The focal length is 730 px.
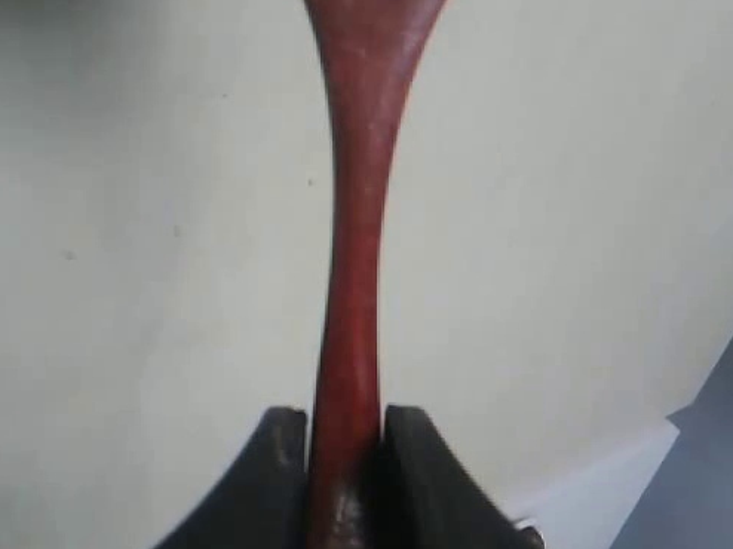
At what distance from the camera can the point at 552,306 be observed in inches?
18.04

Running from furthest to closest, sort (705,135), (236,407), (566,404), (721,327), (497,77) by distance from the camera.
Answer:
(721,327), (566,404), (705,135), (236,407), (497,77)

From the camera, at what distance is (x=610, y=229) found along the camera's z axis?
0.439 meters

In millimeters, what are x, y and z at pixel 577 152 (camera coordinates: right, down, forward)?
(107, -62, 373)

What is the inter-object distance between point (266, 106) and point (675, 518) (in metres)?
0.983

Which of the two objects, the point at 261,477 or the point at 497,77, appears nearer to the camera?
the point at 261,477

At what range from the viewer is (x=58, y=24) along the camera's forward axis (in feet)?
0.665

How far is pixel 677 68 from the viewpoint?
37.6 cm

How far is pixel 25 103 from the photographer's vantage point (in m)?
0.211

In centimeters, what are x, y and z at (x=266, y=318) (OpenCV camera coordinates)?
(-4.4, 1.9, 32.2)

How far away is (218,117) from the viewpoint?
24.8 cm

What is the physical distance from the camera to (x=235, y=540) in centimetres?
7.8

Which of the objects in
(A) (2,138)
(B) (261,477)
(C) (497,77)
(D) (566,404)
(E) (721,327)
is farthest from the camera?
(E) (721,327)

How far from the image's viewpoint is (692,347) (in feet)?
2.097

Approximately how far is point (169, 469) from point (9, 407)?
9.5cm

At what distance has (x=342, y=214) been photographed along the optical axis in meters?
0.104

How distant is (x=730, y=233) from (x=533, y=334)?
0.595ft

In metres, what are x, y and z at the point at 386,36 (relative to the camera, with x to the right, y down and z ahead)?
(0.003, -0.032, 0.098)

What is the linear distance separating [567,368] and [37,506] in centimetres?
35.6

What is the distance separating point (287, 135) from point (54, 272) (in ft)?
0.310

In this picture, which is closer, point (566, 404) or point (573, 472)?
point (566, 404)

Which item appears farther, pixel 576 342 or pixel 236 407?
pixel 576 342

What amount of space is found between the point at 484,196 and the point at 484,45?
81mm
